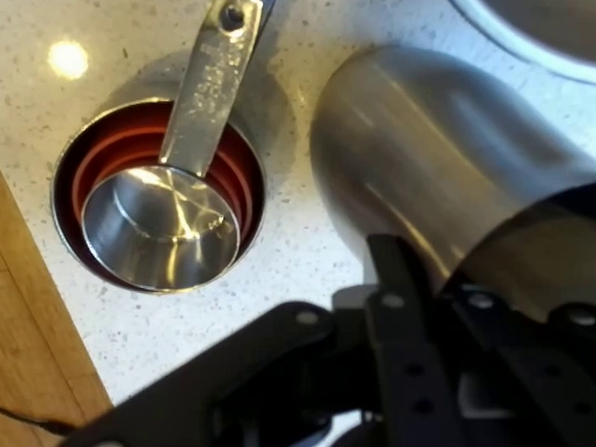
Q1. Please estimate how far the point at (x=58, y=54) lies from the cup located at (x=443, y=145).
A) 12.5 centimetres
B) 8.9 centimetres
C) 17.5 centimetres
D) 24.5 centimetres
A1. C

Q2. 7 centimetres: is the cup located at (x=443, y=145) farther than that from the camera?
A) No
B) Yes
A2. B

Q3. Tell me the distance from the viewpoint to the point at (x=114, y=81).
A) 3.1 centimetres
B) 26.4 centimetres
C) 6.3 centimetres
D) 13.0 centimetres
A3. B

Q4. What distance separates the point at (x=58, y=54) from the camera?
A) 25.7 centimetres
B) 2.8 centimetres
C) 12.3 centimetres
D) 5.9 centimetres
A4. A

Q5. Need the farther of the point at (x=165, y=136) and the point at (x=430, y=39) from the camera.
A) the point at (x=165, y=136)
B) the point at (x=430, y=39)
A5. B

